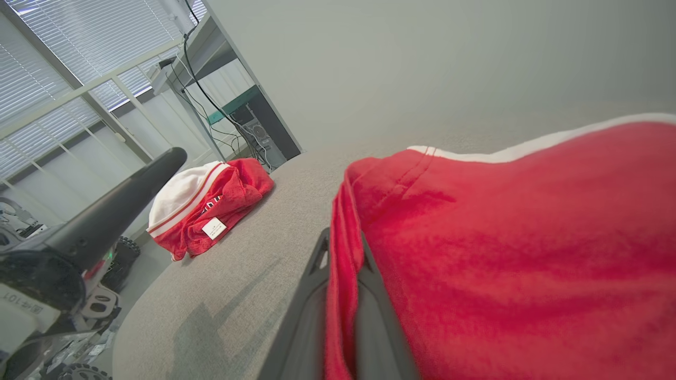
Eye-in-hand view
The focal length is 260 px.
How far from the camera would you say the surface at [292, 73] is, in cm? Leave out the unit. 77.1
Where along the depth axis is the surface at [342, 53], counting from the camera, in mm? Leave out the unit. 639
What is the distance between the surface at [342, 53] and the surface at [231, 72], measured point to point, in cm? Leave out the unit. 233.3
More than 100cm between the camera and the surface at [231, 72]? Yes
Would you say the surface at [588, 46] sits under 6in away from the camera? No
